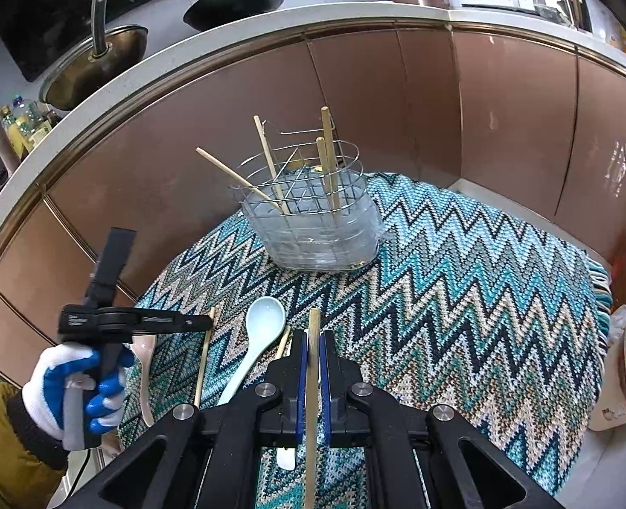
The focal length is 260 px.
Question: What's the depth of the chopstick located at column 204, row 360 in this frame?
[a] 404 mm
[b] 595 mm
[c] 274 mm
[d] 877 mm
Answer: [c] 274 mm

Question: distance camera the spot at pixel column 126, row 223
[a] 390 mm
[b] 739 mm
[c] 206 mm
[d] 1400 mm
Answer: [a] 390 mm

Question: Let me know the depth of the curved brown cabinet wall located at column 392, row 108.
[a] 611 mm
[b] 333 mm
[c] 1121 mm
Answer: [a] 611 mm

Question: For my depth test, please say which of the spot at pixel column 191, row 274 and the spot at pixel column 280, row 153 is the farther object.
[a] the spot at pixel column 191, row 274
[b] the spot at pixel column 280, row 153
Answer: [b] the spot at pixel column 280, row 153

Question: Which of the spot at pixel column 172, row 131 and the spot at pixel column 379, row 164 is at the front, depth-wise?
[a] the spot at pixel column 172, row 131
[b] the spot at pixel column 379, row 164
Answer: [a] the spot at pixel column 172, row 131

